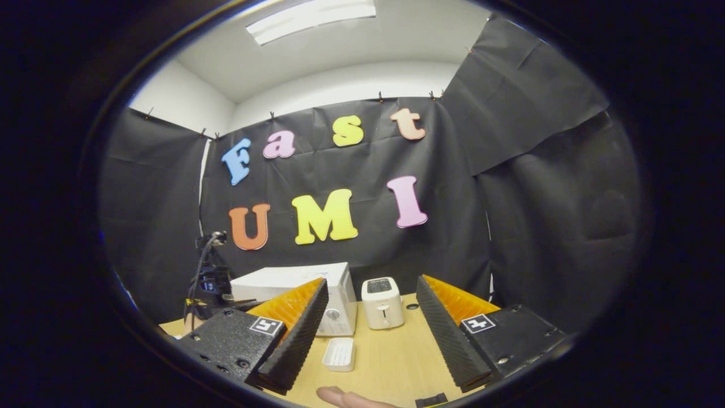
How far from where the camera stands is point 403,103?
1.102 m

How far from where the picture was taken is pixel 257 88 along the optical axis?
5.412ft

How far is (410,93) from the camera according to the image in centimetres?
114.7

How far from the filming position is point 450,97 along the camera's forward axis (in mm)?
936

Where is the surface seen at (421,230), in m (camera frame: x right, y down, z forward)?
(0.293, 0.135, 0.925)

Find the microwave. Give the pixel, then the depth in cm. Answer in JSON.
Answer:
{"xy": [340, 300], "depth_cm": 46.5}

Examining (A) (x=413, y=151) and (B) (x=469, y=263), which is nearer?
(B) (x=469, y=263)

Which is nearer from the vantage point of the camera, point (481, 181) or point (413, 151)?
point (481, 181)

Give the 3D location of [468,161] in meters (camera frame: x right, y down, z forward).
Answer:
(0.615, -0.313, 0.937)

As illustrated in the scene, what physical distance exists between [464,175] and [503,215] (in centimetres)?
36.0

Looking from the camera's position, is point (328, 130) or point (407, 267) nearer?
point (407, 267)

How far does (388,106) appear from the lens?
111.0 cm

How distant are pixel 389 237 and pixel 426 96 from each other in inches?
48.75

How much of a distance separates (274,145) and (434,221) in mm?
1101

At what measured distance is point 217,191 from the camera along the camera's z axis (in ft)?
2.922

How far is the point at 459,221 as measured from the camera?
2.956 ft

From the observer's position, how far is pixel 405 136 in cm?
103.3

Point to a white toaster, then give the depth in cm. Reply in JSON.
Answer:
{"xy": [382, 304], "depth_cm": 49.3}

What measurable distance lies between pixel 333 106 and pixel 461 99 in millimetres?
878
